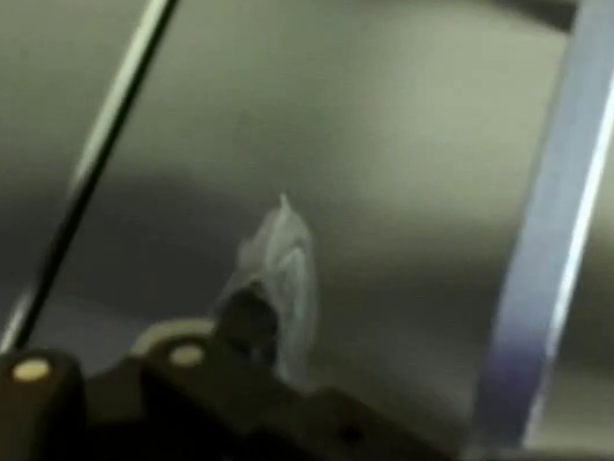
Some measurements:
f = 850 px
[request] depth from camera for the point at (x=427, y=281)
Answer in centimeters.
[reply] It's about 19.7 centimeters away.
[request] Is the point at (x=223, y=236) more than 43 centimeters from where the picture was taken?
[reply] Nope
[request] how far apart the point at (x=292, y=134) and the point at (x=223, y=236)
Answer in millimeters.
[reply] Looks like 31 millimeters.
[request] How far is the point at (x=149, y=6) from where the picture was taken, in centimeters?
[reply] I'd estimate 22.5 centimeters.
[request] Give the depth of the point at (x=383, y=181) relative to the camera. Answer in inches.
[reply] It's about 8.1 inches away.
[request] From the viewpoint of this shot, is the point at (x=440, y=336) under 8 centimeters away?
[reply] Nope
